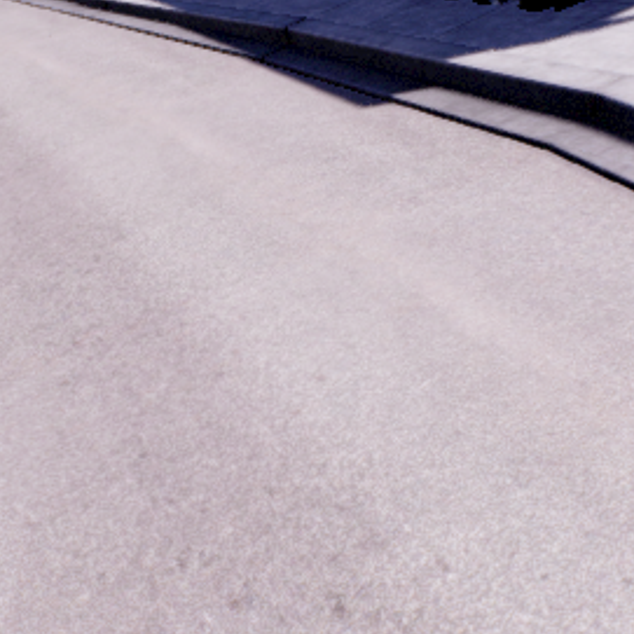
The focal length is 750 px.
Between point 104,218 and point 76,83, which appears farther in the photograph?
point 76,83

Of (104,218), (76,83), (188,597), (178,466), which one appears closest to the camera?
(188,597)

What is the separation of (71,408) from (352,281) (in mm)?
1795

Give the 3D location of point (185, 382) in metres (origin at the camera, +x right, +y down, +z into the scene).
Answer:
(-0.74, 0.35, 4.12)

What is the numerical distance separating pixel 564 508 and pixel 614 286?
1.44 metres

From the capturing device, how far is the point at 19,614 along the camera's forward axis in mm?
3120

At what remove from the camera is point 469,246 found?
4575mm

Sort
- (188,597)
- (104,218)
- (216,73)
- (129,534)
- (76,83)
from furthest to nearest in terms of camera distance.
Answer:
(76,83) > (216,73) > (104,218) > (129,534) > (188,597)

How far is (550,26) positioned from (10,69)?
9238 millimetres

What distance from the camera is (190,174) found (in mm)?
6466

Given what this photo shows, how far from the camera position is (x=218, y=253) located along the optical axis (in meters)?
5.20

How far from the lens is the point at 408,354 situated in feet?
12.8

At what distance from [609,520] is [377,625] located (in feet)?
3.05

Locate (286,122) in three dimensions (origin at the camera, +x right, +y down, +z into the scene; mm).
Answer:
(-311, -1841, 6919)

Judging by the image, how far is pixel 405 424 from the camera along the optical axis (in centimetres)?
353

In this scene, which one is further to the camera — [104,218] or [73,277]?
[104,218]

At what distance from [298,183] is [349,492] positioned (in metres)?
3.11

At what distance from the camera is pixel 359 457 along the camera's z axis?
3.43m

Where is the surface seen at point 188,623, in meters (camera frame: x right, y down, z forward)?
(-0.51, 1.16, 2.93)

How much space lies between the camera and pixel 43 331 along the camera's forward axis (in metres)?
4.90

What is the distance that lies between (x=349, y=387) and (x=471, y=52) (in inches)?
152

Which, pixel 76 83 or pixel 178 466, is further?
pixel 76 83

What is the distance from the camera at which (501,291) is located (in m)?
4.16
